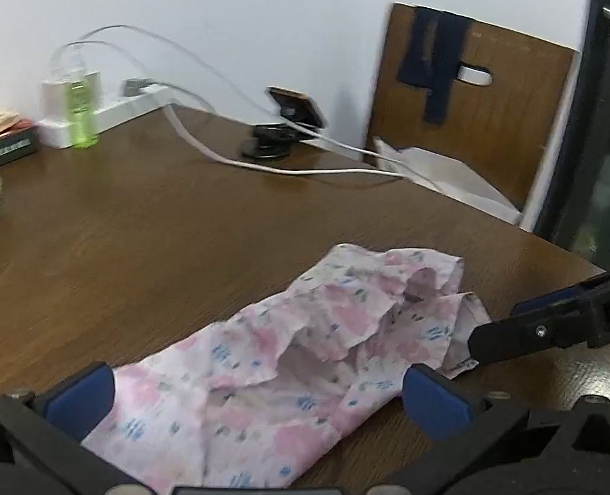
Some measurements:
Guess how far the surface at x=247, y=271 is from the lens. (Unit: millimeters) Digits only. 330
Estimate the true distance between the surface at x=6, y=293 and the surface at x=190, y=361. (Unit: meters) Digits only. 0.173
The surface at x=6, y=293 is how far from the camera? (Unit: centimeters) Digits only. 28.0
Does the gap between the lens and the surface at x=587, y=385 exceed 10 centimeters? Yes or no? Yes.
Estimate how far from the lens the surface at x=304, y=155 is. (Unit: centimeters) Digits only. 51.9
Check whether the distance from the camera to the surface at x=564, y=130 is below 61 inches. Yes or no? Yes.
